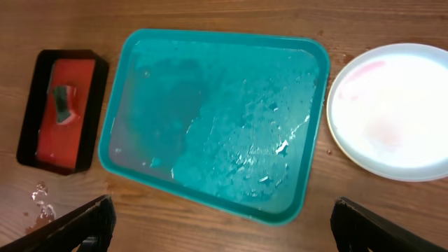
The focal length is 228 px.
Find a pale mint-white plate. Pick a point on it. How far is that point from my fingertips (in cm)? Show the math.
Where the fingertips would meet: pixel (221, 208), depth ≈ 9.5 cm
Pale mint-white plate: pixel (392, 108), depth ≈ 32.6 cm
Forward = object depth - fingertip depth = 32.6 - 9.5 = 23.1 cm
Right of the fingertips ≈ 24.7 cm
Down from the fingertips ≈ -5.8 cm
Total distance = sqrt(forward^2 + right^2 + down^2) = sqrt(23.1^2 + 24.7^2 + (-5.8)^2) = 34.3 cm
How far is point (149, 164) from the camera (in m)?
0.445
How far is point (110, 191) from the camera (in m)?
0.470
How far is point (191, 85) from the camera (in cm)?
43.6
